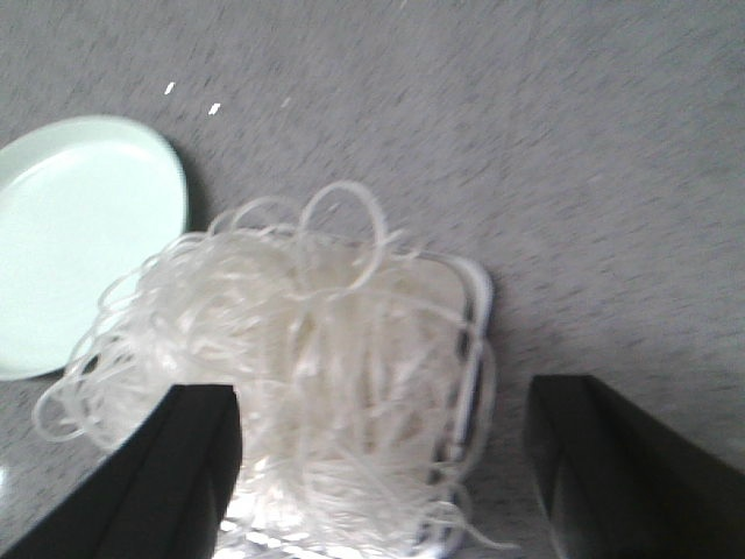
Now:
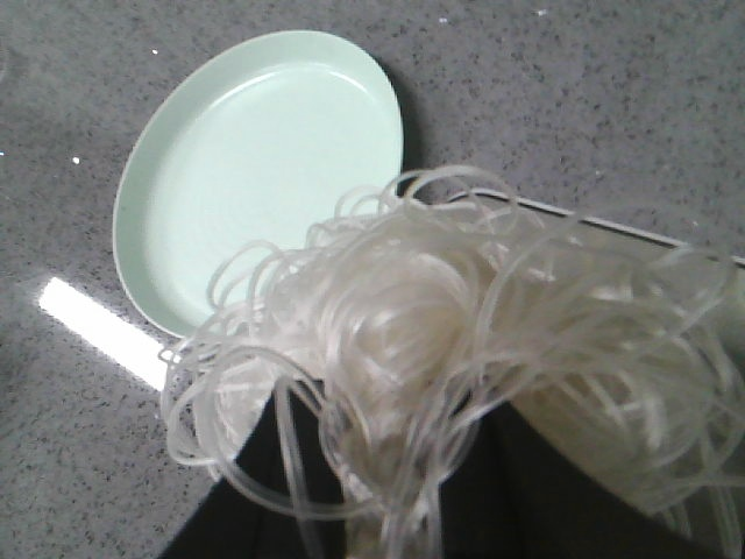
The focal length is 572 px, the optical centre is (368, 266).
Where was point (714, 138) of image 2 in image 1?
[402, 177]
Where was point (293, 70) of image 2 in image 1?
[91, 148]
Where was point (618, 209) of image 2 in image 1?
[348, 230]
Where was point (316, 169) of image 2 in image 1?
[116, 226]
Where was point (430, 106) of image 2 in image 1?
[209, 170]
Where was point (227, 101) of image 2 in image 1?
[28, 178]
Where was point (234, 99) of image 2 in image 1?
[35, 175]
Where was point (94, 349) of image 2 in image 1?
out of view
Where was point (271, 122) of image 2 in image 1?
[72, 192]
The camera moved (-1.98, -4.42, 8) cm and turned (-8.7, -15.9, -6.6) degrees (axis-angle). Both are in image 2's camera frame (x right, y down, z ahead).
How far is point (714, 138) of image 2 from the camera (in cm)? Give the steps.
Same point in image 1: (402, 177)
Lens distortion: small
Without the rotation = (402, 177) rotated by (8.7, 15.9, 6.6) degrees = (590, 91)
Disparity in x = 590 - 714 = -124 px
Pixels from centre = 590 - 368 = 222 px
Depth = (focal length * move right - pixels from centre * move ahead) / disparity = (572 * (-1.98) - 222 * 8) / (-124) = (-1132.56 - 1776) / (-124) = -2908.56 / (-124) = 23.5 cm
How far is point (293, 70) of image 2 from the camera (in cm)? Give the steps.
Same point in image 1: (91, 148)
Lens distortion: small
Without the rotation = (91, 148) rotated by (8.7, 15.9, 6.6) degrees = (279, 47)
Disparity in y = 47 - 70 = -23 px
Pixels from centre = 47 - 266 = -219 px
Depth = (focal length * move down - pixels from centre * move ahead) / disparity = (572 * (-4.42) - (-219) * 8) / (-23) = (-2528.24 - (-1752)) / (-23) = -776.24 / (-23) = 33.7 cm
